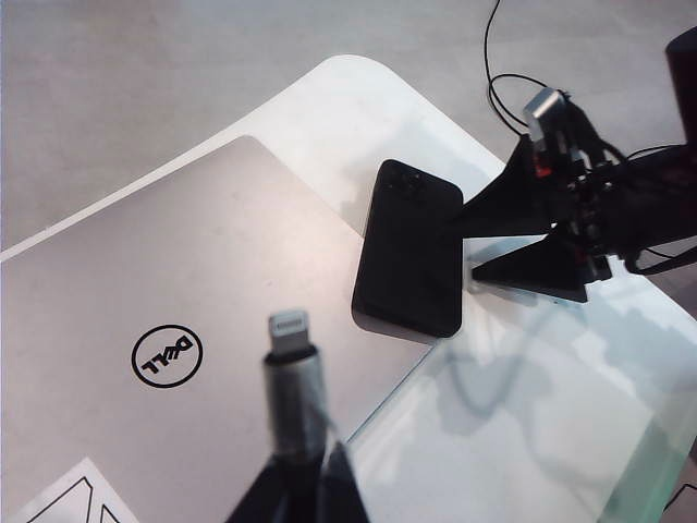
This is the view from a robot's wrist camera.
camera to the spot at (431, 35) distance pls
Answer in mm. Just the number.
1749

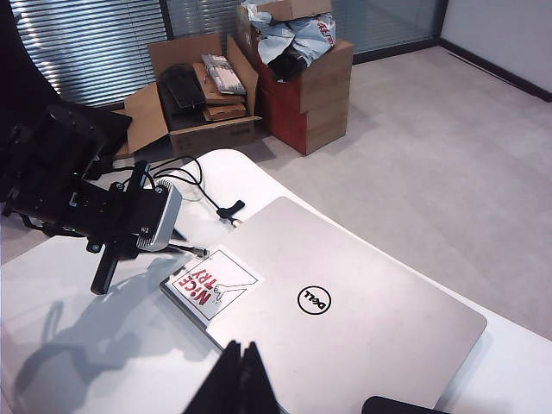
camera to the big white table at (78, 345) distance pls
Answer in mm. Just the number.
454

